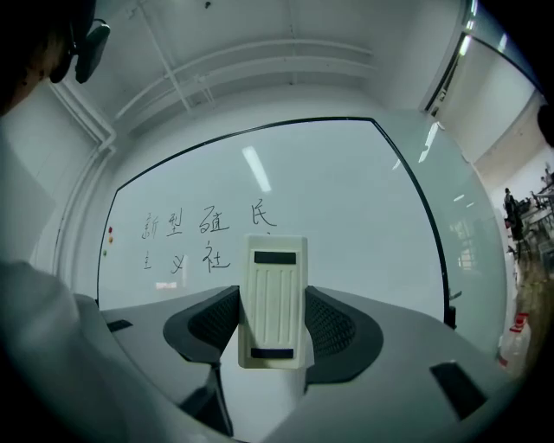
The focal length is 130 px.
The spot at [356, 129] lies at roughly 29.5 cm from the camera.
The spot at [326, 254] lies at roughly 20.2 cm from the camera.
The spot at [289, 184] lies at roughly 25.7 cm from the camera.
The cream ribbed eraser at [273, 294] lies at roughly 9.7 cm from the camera.
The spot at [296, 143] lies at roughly 29.7 cm from the camera.
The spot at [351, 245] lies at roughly 20.0 cm from the camera.
